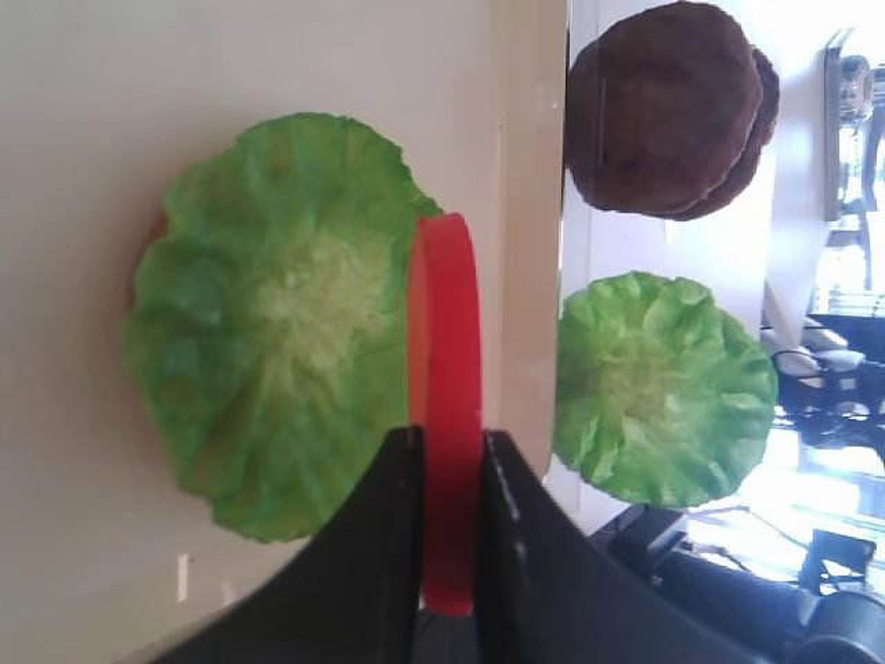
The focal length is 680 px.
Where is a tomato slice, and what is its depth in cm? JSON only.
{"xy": [444, 296], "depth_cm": 10.6}
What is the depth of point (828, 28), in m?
1.07
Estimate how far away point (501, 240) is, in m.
0.31
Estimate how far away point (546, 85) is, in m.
0.30
